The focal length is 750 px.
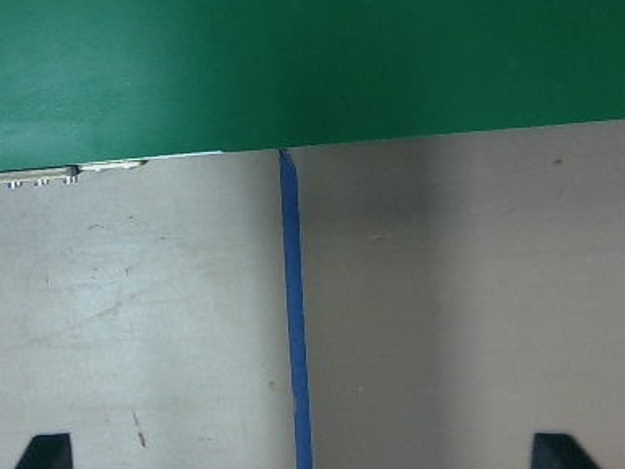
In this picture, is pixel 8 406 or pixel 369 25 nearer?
pixel 369 25

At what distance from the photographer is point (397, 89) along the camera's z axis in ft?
1.215

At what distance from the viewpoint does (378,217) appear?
1.491ft

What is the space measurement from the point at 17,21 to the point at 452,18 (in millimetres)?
212

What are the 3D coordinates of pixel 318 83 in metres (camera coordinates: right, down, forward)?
(0.003, -0.074, 0.367)

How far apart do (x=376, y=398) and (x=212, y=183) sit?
169 mm

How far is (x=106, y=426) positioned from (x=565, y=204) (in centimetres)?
31.3

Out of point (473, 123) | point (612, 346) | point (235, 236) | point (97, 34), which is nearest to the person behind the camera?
point (97, 34)

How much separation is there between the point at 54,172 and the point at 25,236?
93mm

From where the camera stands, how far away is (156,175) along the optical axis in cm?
43.7

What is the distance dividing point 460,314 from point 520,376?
5.6 cm

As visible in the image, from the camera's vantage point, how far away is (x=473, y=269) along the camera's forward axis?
0.467 metres

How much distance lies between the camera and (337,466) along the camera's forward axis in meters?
0.490

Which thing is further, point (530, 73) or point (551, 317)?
point (551, 317)

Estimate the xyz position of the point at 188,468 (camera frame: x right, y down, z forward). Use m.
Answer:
(-0.079, 0.148, 0.483)

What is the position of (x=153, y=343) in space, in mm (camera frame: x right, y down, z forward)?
(-98, 67, 462)

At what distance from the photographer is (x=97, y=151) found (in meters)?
0.364

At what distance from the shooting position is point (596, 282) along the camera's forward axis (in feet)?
1.558

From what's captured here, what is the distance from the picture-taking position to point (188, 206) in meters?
0.443

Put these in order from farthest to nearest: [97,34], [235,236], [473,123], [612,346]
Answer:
[612,346], [235,236], [473,123], [97,34]

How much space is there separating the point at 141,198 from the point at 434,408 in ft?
0.735

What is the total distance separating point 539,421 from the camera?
0.494 meters
